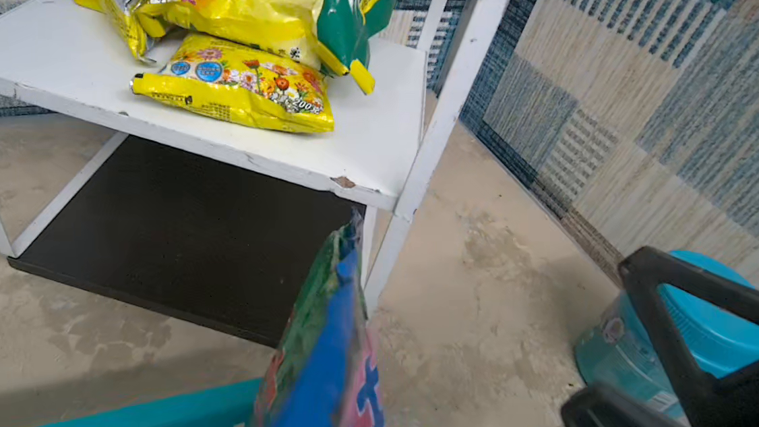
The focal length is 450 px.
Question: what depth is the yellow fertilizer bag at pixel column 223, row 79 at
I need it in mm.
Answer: around 247 millimeters

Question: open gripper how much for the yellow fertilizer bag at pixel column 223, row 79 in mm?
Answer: around 43 millimeters

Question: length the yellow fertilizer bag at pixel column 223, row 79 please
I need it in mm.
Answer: around 91 millimeters

